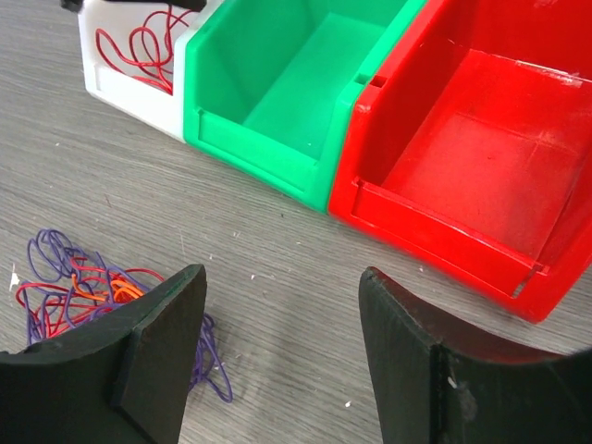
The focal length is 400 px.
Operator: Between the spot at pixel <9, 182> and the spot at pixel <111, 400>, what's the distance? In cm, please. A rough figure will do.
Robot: Close to 37 cm.
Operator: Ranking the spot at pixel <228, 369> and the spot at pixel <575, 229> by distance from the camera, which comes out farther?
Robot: The spot at pixel <228, 369> is the farther one.
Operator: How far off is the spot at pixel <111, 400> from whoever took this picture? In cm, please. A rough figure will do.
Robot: It's about 7 cm away.
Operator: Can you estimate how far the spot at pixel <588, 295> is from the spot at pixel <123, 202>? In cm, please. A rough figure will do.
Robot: Just about 31 cm.
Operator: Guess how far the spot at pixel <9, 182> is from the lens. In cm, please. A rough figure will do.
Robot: That's 35 cm.
